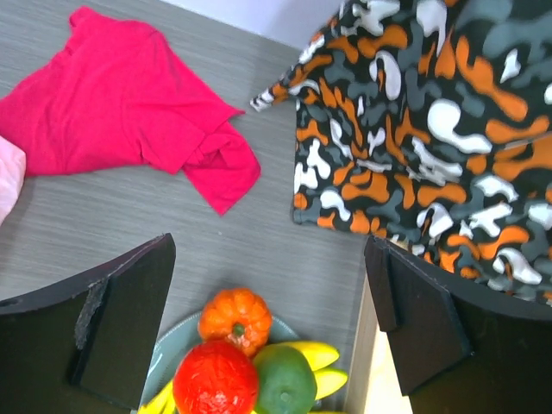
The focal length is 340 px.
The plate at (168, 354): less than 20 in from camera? Yes.
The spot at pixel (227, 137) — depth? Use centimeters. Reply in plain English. The distance from the camera to the spot at pixel (227, 137) is 45.4 cm.
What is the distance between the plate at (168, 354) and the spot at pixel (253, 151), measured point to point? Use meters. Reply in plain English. The plate at (168, 354) and the spot at pixel (253, 151) sit about 0.283 m from each other.
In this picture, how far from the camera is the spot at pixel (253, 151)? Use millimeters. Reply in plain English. The estimated depth of the spot at pixel (253, 151) from the camera is 488 mm.
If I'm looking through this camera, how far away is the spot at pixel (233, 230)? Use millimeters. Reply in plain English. The spot at pixel (233, 230) sits 452 mm from the camera.
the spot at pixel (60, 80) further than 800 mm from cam No.
